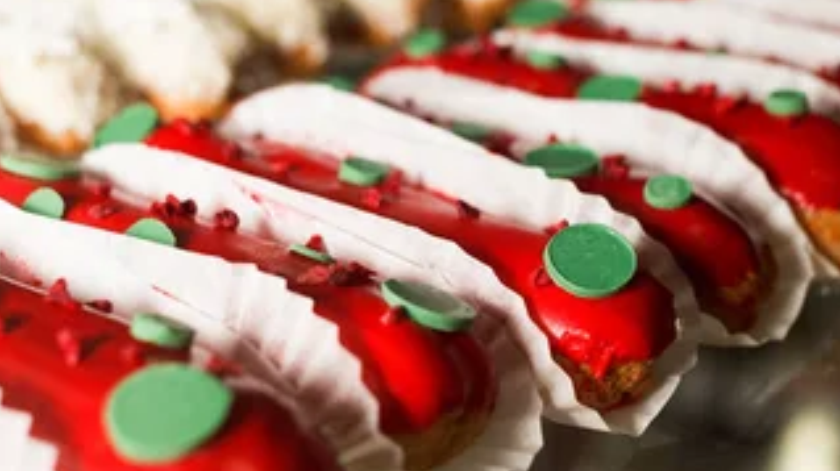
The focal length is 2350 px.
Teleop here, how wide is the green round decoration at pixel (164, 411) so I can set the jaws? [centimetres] 2.1
